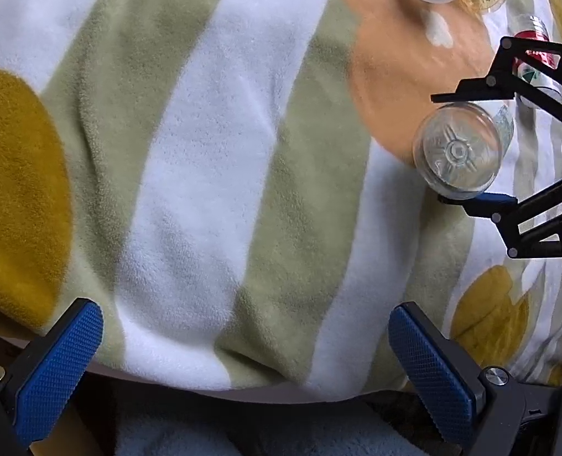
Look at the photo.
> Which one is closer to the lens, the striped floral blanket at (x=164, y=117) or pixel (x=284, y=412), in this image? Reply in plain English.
The striped floral blanket at (x=164, y=117), I think.
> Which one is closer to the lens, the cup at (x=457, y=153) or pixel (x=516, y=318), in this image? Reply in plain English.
The cup at (x=457, y=153), I think.
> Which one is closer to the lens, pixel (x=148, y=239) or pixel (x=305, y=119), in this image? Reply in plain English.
Pixel (x=148, y=239), I think.
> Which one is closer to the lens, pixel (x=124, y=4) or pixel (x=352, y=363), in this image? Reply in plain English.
Pixel (x=124, y=4), I think.
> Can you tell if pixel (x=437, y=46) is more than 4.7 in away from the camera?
yes
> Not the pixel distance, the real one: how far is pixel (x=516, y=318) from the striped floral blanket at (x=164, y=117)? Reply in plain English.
Just about 17.5 in.
